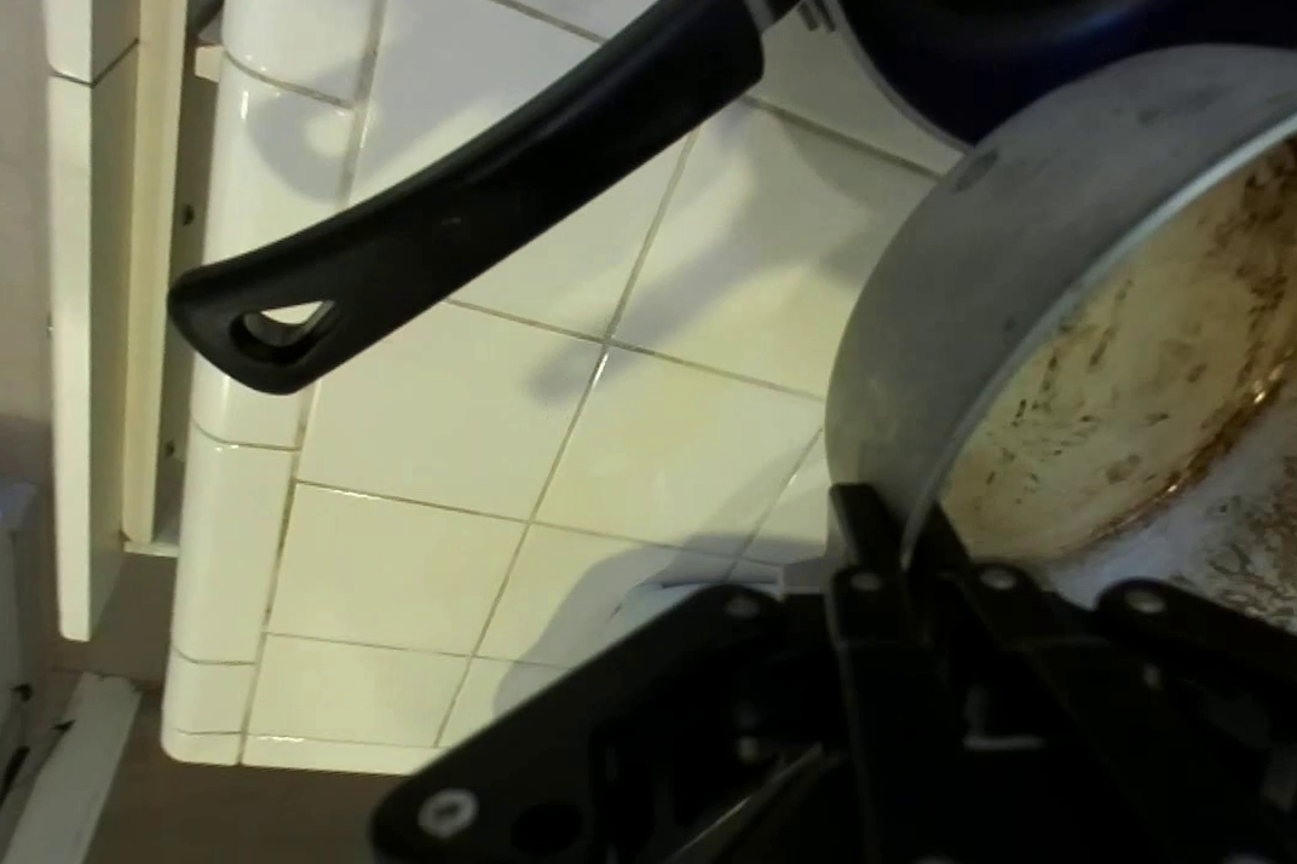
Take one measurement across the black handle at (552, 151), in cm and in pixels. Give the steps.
Physical size ≈ 15.3 cm
Edges: (203, 354), (760, 31)
Apparent size = √((760 − 203)² + (354 − 31)²) = 644 px
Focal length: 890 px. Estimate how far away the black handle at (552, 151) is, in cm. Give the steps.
Distance from the camera = focal length × physical size ÷ apparent size = 890 × 15.3 ÷ 644 = 21.1 cm
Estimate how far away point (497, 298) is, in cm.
34.8
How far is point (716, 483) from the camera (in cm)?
43.8
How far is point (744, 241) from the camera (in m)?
0.350
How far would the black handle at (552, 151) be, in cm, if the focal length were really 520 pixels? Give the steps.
Distance from the camera = focal length × physical size ÷ apparent size = 520 × 15.3 ÷ 644 = 12.4 cm
